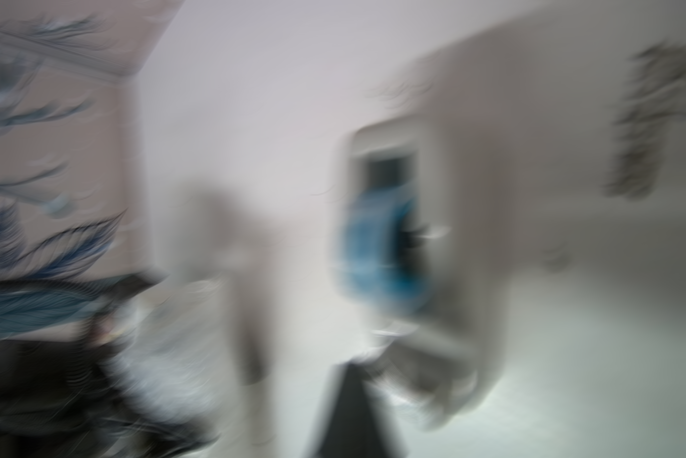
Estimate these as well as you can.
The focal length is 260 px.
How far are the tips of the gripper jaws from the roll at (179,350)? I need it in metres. 0.159
